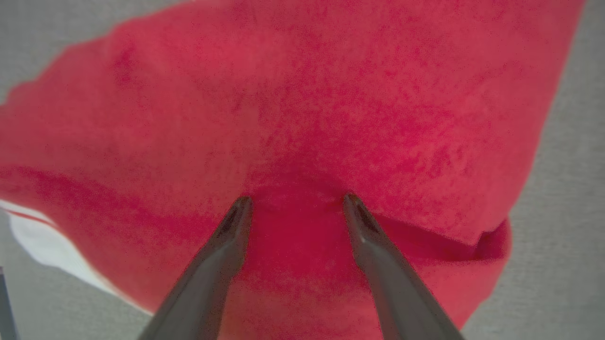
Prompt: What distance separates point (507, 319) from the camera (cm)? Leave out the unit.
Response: 15.1

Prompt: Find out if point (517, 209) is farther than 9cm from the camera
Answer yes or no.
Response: Yes

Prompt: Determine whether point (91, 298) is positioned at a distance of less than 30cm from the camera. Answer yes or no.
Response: Yes

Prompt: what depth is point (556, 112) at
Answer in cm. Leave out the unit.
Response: 14.8

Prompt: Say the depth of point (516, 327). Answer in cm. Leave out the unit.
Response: 15.2

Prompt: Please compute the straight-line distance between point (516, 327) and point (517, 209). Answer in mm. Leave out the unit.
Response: 85

